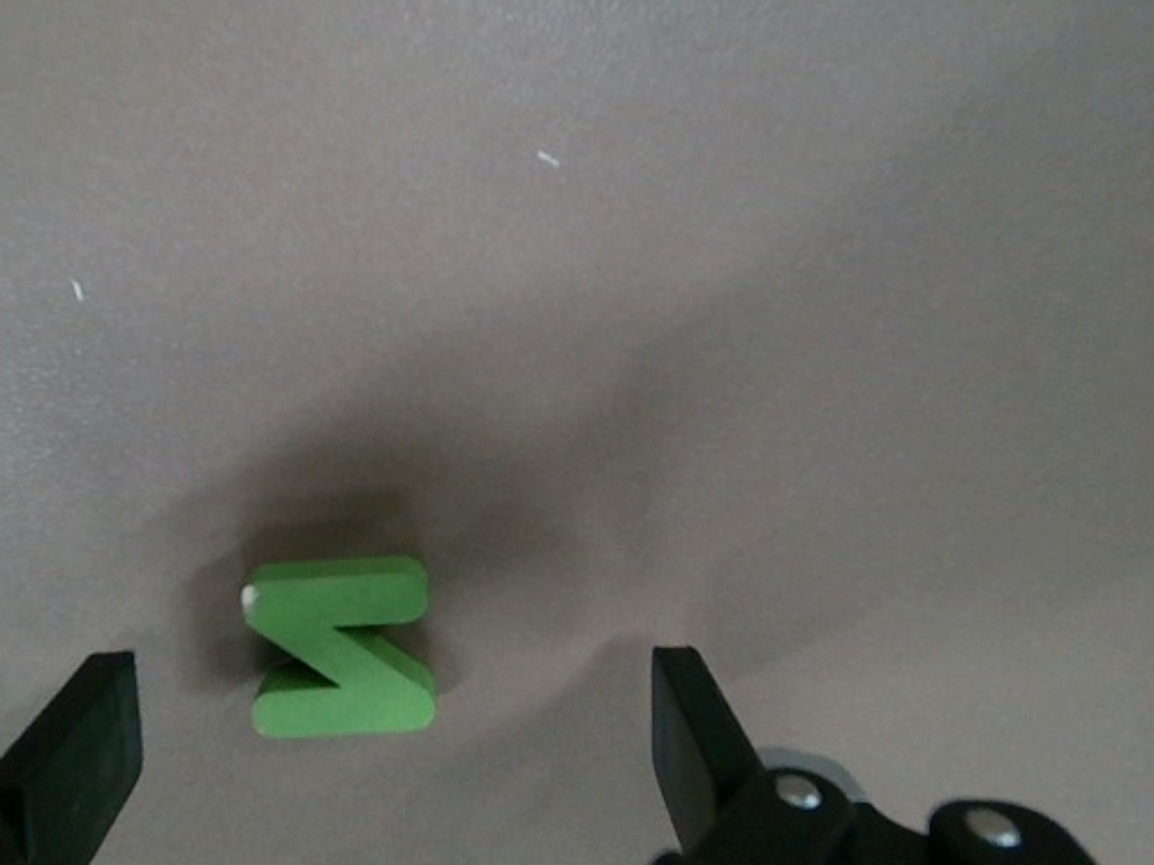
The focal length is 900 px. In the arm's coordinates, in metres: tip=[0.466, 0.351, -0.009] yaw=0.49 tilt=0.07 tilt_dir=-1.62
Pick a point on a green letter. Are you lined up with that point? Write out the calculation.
Green letter: pixel (338, 648)
Going straight down, the gripper lands at: (395, 667)
Offset right in the image ≈ -0.008 m
Offset up in the image ≈ 0.011 m
Image right, in the arm's axes = (cos(yaw), sin(yaw)) = (cos(0.49), sin(0.49)) = (0.882, 0.471)
Image up, in the arm's axes = (-sin(yaw), cos(yaw)) = (-0.471, 0.882)
Move = offset right × image right + offset up × image up = -0.008 × (0.882, 0.471) + 0.011 × (-0.471, 0.882) = (-0.012, 0.006) m
New position = tip + move = (0.466, 0.351) + (-0.012, 0.006) = (0.454, 0.357) m
Distance to move = √((-0.012)² + 0.006²) = 0.013 m
Lined up (within 0.02 m)? 0.013 < 0.02, so yes
